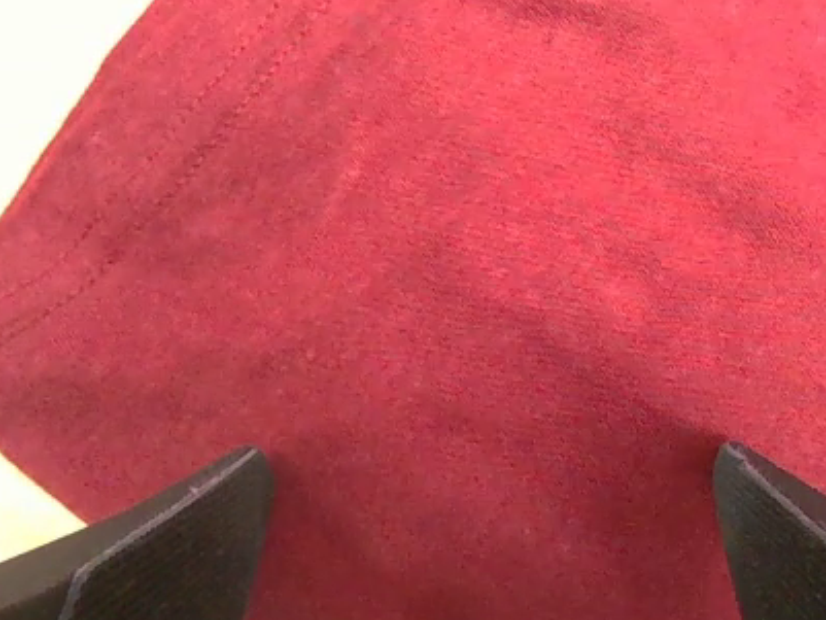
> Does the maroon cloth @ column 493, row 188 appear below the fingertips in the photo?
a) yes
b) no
b
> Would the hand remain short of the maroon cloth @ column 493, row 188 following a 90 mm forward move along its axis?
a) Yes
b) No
b
